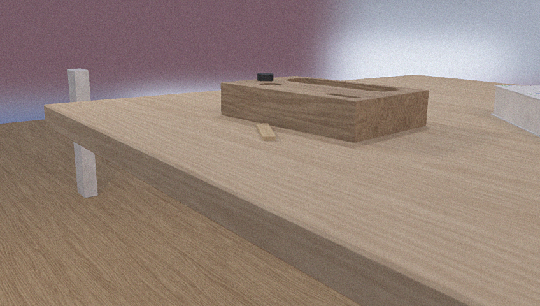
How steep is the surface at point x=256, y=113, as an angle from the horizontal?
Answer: roughly 90°
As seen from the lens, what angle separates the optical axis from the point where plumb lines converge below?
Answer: roughly 76°
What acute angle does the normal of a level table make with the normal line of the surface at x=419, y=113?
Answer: roughly 90°
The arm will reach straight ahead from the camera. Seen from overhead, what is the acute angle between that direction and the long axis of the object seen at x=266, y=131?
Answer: roughly 7°
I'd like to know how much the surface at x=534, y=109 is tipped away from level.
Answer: roughly 90°
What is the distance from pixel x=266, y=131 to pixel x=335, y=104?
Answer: roughly 7.2 cm
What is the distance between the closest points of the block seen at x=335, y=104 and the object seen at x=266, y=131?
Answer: roughly 0.8 cm
